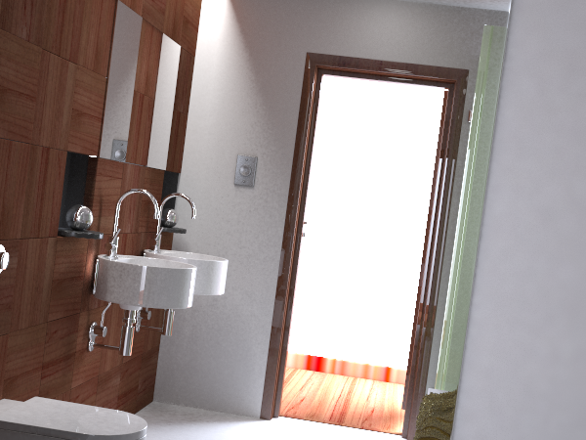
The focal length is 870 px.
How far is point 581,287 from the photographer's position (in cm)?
208

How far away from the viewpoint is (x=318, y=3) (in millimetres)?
2143

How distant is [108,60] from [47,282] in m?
0.59

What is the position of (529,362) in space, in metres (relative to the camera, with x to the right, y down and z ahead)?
(0.58, 0.35, 2.10)

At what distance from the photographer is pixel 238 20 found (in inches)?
85.4

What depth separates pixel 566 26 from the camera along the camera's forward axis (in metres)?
2.08

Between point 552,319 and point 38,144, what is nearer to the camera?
point 552,319

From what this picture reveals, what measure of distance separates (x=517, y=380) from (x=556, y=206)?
43cm

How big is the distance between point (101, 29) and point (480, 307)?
1.18 metres

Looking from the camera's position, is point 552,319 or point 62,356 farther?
point 62,356

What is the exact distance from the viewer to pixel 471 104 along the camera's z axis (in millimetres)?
2094

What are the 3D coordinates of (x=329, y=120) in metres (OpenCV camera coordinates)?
(0.09, -0.24, 2.14)

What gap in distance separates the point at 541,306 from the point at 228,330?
2.54ft

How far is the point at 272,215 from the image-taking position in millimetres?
2159

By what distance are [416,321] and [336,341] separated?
0.20 meters

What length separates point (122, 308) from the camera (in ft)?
7.26

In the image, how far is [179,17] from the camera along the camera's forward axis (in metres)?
2.19

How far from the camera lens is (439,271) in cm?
211

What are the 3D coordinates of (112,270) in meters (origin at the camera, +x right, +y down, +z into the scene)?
(-0.46, 0.13, 2.22)

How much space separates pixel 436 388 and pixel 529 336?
0.26m
